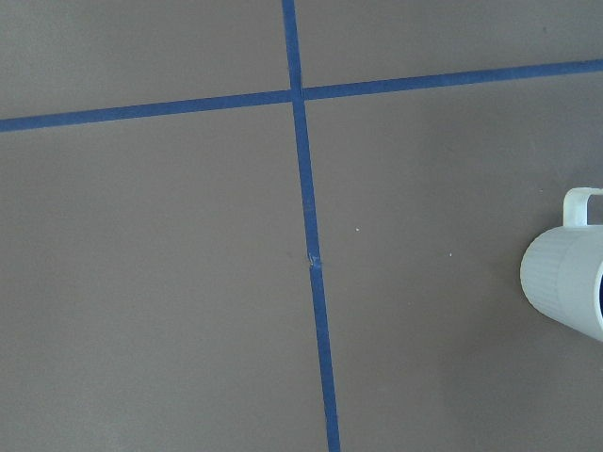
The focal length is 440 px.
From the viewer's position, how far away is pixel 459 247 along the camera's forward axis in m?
0.356

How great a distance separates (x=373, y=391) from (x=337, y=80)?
254 mm

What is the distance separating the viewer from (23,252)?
35.3cm

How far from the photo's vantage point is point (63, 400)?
1.166 ft

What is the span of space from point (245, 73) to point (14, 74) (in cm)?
18.6

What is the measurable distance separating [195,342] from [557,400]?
300mm

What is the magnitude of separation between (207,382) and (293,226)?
0.475 feet

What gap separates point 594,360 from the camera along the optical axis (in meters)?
0.358

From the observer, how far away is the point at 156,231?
1.160ft

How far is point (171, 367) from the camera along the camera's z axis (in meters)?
0.355

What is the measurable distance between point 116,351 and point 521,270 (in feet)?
1.095

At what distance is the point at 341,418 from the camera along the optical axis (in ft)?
1.173

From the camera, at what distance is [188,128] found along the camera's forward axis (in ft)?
1.156

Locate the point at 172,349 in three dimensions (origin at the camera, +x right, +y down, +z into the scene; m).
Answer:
(-0.105, 0.098, 0.355)

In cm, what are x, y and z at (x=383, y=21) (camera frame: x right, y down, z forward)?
(6.6, -16.7, 35.2)

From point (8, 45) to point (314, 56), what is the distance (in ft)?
0.810

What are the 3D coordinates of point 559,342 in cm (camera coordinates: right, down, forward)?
(21.0, 9.3, 35.8)

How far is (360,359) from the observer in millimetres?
357
